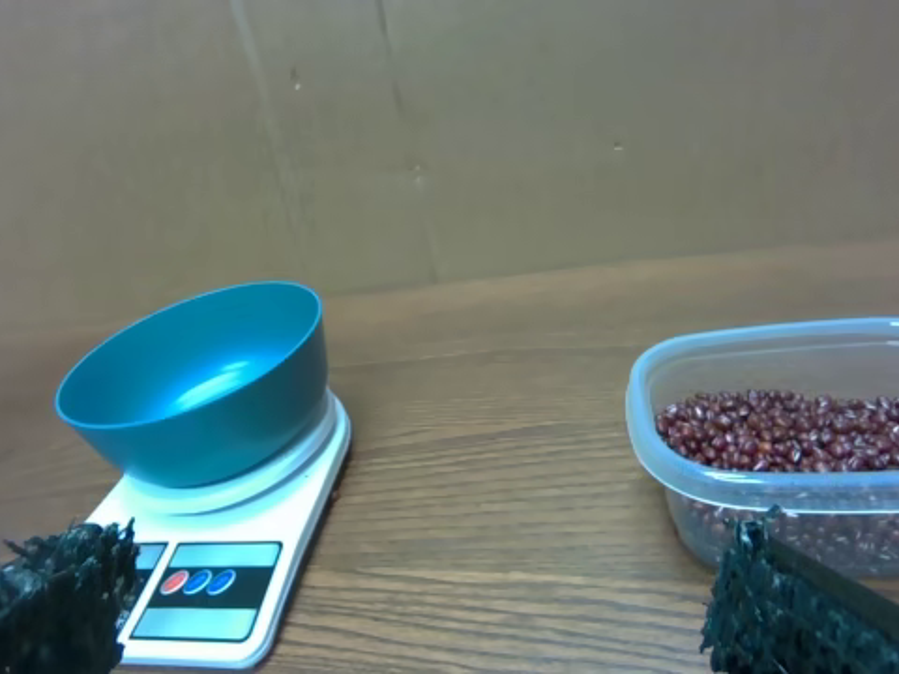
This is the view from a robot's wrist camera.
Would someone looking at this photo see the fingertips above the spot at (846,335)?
No.
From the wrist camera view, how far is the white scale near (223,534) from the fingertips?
28.2 cm away.
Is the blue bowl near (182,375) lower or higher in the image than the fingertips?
The blue bowl near (182,375) is higher in the image.
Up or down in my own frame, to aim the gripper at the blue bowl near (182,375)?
Go down.
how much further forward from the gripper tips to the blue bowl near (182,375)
Roughly 31.7 cm.
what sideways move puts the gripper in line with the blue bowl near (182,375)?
Close to 18.2 cm to the left.
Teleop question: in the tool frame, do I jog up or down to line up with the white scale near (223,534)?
Go down.
